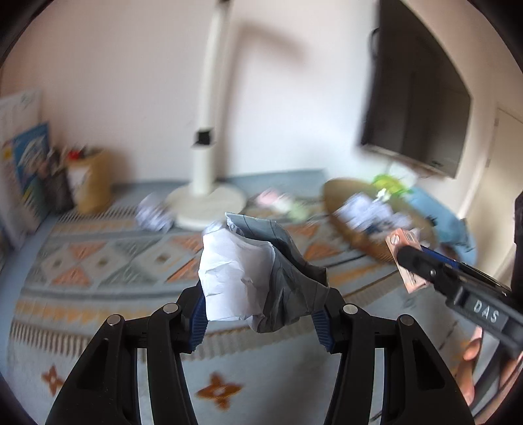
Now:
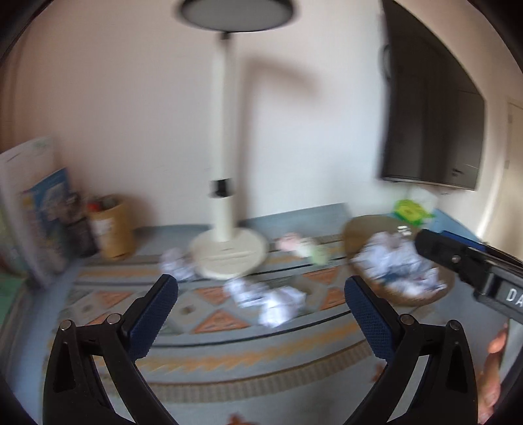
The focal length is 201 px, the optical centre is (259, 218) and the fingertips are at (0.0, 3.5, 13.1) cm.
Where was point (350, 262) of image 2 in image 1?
[331, 217]
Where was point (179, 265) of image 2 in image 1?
[155, 212]
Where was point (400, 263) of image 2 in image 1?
[383, 218]
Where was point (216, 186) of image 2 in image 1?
[198, 137]
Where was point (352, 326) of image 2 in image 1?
[342, 276]
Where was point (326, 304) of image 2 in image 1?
[309, 256]
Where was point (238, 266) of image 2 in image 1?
[216, 216]
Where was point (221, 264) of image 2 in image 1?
[199, 214]
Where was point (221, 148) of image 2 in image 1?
[208, 99]
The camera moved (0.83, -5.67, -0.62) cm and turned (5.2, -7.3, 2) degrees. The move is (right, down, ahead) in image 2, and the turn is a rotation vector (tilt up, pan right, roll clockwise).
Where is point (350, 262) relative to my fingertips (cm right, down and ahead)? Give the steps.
Match in image 1: (331, 217)
Lens distortion: too large to triangulate
Depth: about 29.6 cm
Right of the camera: about 14.7 cm
Down from the camera: about 7.2 cm
From the fingertips = (right, down, depth) - fingertips = (14.7, 7.2, 29.6) - (0.0, 3.5, 13.1) = (14.7, 3.7, 16.5) cm
Between the fingers? no
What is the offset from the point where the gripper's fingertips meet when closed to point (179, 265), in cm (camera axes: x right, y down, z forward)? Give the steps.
Match in image 1: (155, 212)
Lens distortion: too large to triangulate
Depth: about 31.2 cm
Right of the camera: about -13.4 cm
Down from the camera: about 8.0 cm
From the fingertips = (right, down, depth) - fingertips = (-13.4, 8.0, 31.2) - (0.0, 3.5, 13.1) = (-13.4, 4.5, 18.1) cm
Between the fingers? no
